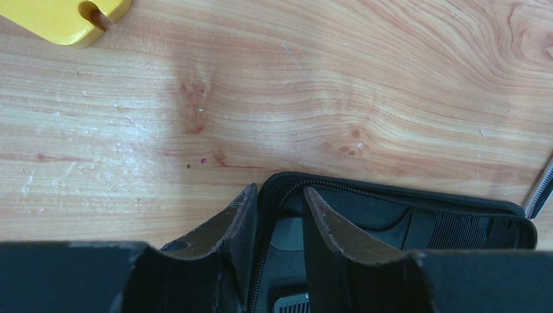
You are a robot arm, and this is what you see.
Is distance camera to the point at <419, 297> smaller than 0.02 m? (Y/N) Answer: N
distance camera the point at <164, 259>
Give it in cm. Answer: ~3.5 cm
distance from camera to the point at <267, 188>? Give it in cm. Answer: ~15.2 cm
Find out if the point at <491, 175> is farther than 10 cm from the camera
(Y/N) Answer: Y
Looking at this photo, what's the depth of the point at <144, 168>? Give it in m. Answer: ~0.134 m
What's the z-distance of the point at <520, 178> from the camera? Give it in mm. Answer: ~217 mm
